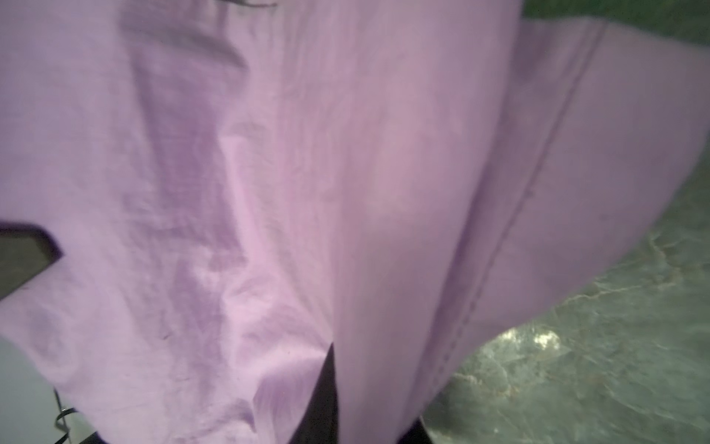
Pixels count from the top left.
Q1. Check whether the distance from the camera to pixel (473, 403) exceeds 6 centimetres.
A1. Yes.

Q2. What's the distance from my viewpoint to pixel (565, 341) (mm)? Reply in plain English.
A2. Relative to the camera, pixel (565, 341) sits at a depth of 121 millimetres.

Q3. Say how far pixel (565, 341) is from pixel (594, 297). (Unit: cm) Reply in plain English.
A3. Pixel (594, 297) lies at a distance from pixel (565, 341) of about 2.5 centimetres.

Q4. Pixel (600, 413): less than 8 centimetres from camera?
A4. No.

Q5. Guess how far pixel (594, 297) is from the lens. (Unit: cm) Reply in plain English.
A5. Relative to the camera, pixel (594, 297) sits at a depth of 11.3 centimetres.

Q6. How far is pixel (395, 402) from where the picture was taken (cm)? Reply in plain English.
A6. From the lens, pixel (395, 402) is about 7.0 centimetres away.

